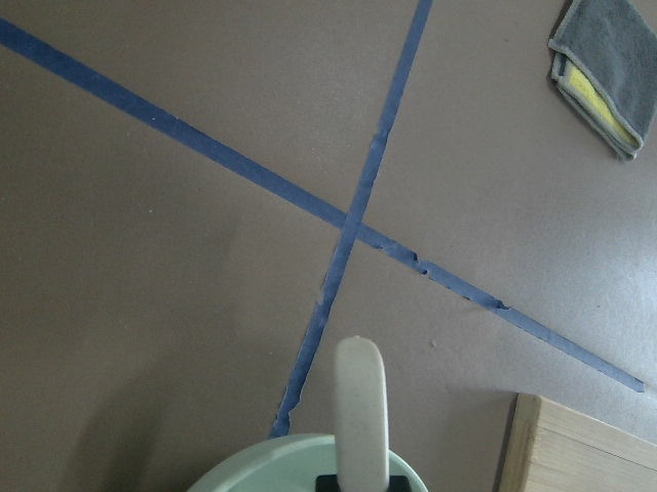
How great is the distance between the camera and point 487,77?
1.091 feet

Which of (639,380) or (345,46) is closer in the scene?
(345,46)

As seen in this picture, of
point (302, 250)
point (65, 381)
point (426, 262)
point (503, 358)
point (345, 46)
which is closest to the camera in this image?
point (65, 381)

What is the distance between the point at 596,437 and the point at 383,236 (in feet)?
0.743

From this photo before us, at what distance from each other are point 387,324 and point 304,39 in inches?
6.47

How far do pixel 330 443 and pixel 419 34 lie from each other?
0.247m

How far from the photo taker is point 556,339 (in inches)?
13.88

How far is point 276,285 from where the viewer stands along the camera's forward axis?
0.786ft

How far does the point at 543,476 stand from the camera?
1.013 ft

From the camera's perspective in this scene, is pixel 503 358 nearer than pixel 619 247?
Yes

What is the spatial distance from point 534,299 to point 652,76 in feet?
0.848

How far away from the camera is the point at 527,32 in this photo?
1.182 ft

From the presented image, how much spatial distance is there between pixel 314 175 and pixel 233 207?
4.9cm

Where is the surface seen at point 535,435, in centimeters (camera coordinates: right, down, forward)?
(13.3, 12.1, 30.8)

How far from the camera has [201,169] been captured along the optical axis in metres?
0.224

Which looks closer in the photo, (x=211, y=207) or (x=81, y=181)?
(x=81, y=181)

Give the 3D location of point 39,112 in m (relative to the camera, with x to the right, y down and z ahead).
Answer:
(-0.117, -0.055, 0.192)

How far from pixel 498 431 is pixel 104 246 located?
0.264 meters

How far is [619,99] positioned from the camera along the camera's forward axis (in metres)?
0.399

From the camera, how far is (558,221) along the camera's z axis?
36.4 cm

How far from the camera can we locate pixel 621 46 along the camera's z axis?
16.10 inches

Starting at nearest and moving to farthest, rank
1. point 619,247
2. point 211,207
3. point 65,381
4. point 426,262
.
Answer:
point 65,381, point 211,207, point 426,262, point 619,247

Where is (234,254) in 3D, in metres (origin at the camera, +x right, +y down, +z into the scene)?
(-0.045, 0.003, 0.229)
